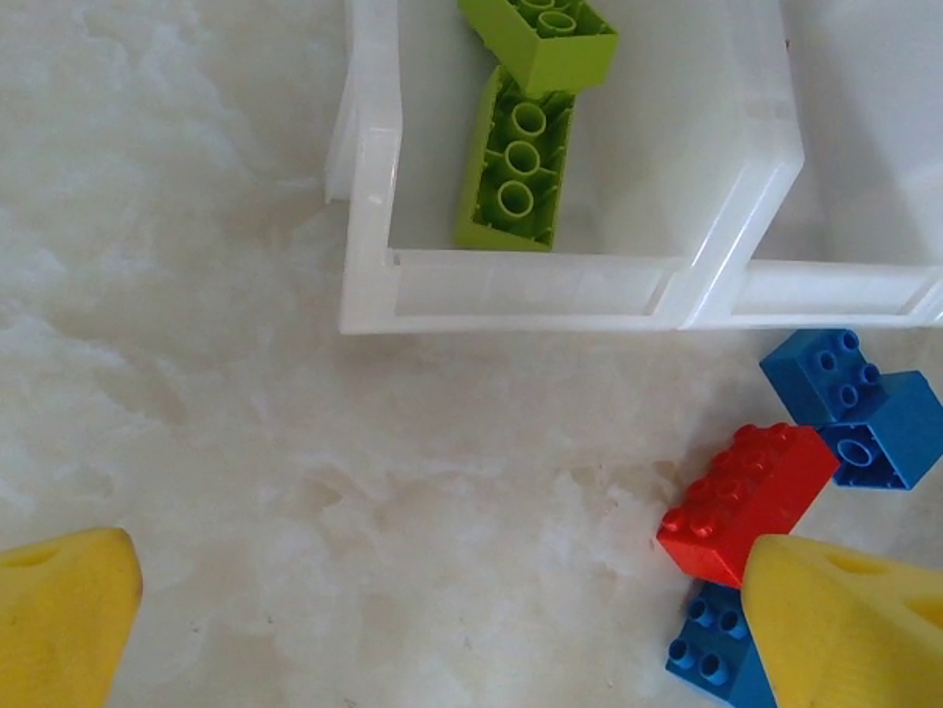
Which vertical edge of the picture, right or left, is furthest from the blue brick at (821,374)? -> left
With the camera turning rightward, would whatever is at the centre of the current view leave the shot earlier or later than the red lego at (762,483)? -> earlier
Is the right half of the image free of the blue brick at (821,374)? -> no
From the wrist camera's view, if the gripper slides right, is it moving away from or toward the red lego at (762,483)? -> toward
